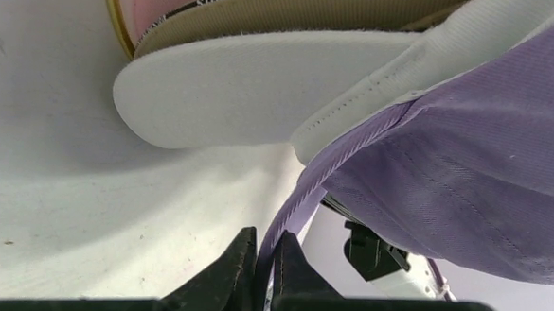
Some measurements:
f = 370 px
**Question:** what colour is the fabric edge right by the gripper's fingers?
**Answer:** light purple

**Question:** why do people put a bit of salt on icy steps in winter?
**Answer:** salt lowers the freezing point of water, so it helps the ice melt.

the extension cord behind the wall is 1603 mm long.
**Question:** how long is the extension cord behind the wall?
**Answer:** 1603 mm

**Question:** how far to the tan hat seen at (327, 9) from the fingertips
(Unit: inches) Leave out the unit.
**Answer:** 3.3

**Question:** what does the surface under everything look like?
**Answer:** a plain white surface with a few specks

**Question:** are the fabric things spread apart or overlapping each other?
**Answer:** overlapping

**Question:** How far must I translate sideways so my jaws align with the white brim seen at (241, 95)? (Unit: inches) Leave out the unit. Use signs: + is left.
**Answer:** 0.4

